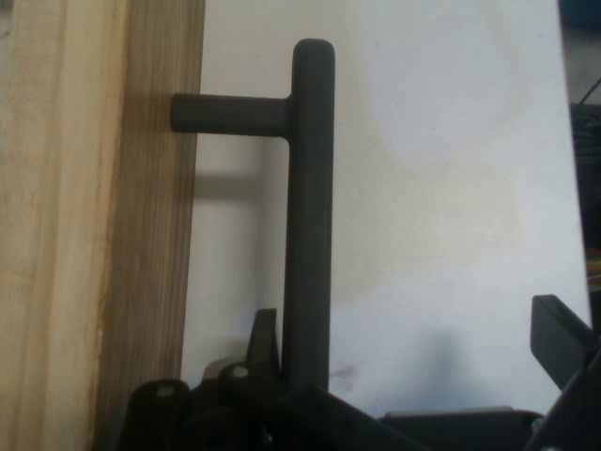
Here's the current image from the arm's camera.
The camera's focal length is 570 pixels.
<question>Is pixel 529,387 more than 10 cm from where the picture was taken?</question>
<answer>yes</answer>
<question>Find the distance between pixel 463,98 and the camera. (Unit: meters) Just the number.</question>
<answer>0.266</answer>
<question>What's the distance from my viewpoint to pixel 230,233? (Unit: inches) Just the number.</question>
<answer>10.0</answer>
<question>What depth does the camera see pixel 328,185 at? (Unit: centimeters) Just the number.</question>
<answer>16.1</answer>
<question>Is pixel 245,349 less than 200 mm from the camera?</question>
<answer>no</answer>
